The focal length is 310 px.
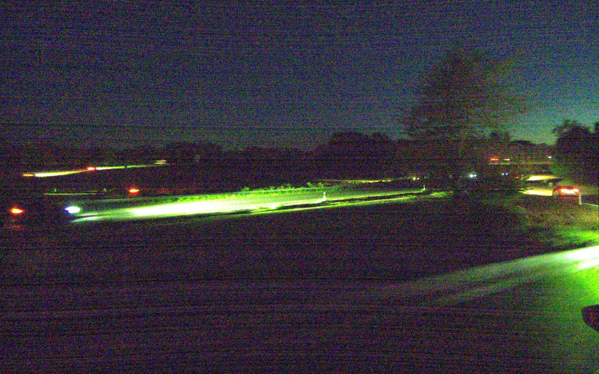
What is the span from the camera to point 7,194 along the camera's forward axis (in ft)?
36.8

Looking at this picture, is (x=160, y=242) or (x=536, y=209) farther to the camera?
(x=536, y=209)

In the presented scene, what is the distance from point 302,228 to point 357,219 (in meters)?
5.65

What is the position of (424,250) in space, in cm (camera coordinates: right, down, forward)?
(450, 216, 1129)

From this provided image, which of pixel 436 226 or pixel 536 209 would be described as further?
pixel 536 209

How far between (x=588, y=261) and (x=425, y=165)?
685 inches

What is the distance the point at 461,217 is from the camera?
1810 cm

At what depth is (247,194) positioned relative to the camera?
47.0 m

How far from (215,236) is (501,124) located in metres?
20.1

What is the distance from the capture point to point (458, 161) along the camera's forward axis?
2041 centimetres

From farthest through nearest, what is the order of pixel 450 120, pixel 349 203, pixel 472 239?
pixel 349 203, pixel 450 120, pixel 472 239

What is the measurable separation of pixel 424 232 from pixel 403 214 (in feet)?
31.8

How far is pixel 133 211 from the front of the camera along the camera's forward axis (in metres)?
32.1

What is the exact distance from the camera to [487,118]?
19584mm

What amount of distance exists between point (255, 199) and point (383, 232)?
26864 millimetres

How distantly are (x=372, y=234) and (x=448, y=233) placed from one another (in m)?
3.80

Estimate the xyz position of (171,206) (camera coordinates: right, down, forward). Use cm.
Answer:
(-1520, 191, 3590)

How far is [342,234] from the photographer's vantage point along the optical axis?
57.4 feet

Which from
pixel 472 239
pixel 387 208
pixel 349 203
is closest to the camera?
pixel 472 239

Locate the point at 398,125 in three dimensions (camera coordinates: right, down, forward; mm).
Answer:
(6805, -4343, 21580)

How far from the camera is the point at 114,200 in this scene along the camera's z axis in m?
35.9

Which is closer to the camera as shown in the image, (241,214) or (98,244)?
(98,244)

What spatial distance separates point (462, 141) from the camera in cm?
2022
